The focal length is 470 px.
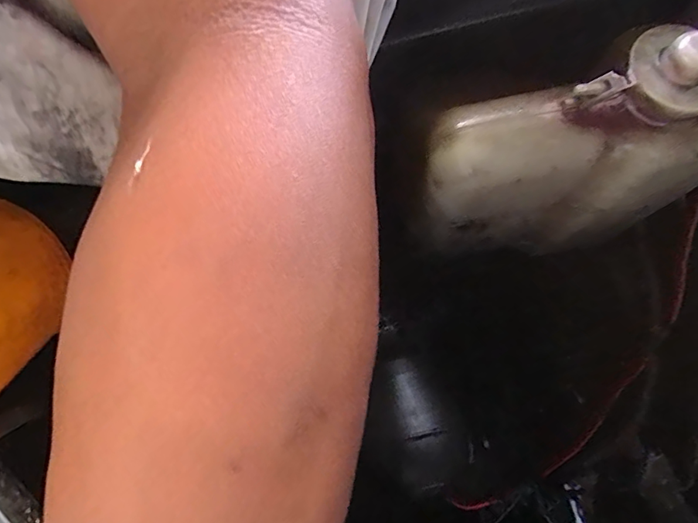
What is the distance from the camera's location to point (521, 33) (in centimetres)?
26.9

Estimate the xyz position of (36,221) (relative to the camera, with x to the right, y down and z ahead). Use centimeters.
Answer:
(-15.3, -2.0, 23.7)

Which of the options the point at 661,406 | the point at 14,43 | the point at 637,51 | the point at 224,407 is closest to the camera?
the point at 224,407

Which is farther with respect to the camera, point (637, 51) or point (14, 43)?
point (637, 51)

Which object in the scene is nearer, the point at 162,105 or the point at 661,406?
the point at 162,105

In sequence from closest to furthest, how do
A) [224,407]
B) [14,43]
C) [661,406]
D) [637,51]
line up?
[224,407], [14,43], [637,51], [661,406]

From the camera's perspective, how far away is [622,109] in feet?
0.704

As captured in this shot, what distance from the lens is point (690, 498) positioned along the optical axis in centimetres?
58.1

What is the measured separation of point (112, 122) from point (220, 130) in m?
0.097

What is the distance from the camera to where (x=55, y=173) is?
19.8 cm

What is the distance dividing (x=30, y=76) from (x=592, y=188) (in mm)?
263

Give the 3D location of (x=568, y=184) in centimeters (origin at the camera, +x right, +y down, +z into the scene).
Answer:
(11.6, -4.1, 24.1)

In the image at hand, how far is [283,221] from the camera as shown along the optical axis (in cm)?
11.1

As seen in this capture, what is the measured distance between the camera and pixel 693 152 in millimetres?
224

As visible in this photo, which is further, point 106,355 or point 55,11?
point 55,11

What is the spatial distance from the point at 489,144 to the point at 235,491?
0.177 meters

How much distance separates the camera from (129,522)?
102 millimetres

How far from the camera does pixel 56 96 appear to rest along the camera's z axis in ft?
0.601

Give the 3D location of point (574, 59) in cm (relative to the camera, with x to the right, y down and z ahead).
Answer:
(11.4, -10.3, 23.3)

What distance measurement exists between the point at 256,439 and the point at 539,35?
25.6 centimetres

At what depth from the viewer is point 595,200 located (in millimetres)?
264
